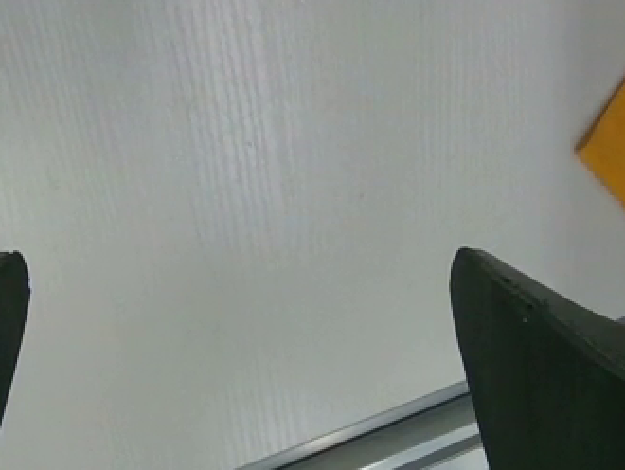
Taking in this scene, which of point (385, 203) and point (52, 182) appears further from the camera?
point (385, 203)

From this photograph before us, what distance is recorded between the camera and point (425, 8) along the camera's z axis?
0.334m

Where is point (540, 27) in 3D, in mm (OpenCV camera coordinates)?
(112, -102, 370)

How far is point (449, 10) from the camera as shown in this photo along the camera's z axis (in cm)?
34.1

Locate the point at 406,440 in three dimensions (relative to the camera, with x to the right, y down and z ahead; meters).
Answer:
(0.050, 0.113, 0.426)

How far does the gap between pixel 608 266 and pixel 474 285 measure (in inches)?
13.75

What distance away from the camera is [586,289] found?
454 millimetres

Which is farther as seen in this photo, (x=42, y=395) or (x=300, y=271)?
(x=300, y=271)

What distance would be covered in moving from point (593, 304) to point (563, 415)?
0.383 meters

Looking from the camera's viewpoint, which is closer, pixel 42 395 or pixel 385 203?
pixel 42 395

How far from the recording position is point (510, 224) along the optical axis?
1.331 feet

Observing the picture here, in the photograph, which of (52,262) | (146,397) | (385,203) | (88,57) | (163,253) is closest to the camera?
(88,57)

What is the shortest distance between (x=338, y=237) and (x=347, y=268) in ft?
0.059

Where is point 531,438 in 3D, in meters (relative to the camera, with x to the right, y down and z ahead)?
(0.032, 0.030, 0.115)

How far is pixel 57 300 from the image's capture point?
0.298 m

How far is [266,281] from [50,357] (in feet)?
0.331

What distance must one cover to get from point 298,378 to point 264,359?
24mm

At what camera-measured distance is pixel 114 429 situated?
332 millimetres

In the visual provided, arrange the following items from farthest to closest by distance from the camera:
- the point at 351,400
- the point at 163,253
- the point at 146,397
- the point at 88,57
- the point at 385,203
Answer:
the point at 351,400 > the point at 385,203 > the point at 146,397 > the point at 163,253 > the point at 88,57

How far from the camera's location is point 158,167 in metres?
0.299

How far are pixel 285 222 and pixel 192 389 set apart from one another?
0.088 m

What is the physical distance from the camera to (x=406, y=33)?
333mm

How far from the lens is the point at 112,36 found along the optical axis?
0.891 ft
